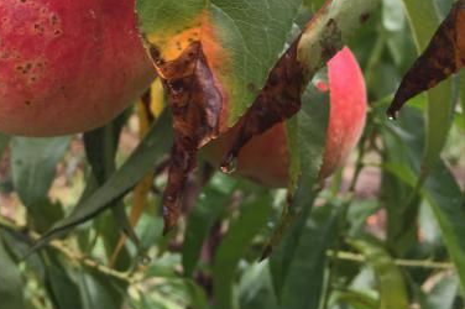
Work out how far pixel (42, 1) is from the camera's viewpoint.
That's 0.315 m.

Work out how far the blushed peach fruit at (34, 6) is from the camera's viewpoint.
That's 0.313 m.

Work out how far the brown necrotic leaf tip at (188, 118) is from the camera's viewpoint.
That's 0.264 m.

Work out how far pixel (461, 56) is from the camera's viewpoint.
That's 0.277 m.

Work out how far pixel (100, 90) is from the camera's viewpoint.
That's 0.329 m.

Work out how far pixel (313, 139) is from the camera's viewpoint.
That's 0.353 m.

